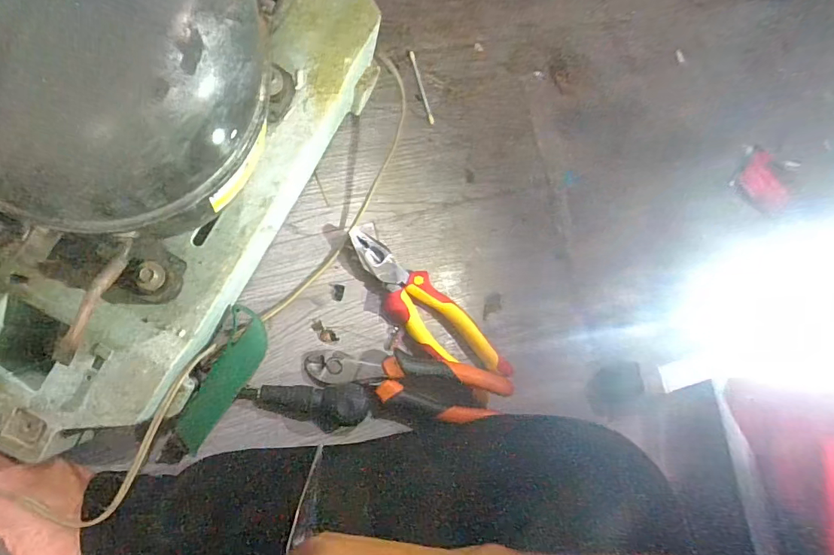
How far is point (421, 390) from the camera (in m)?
0.39
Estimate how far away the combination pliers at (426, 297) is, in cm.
43.5
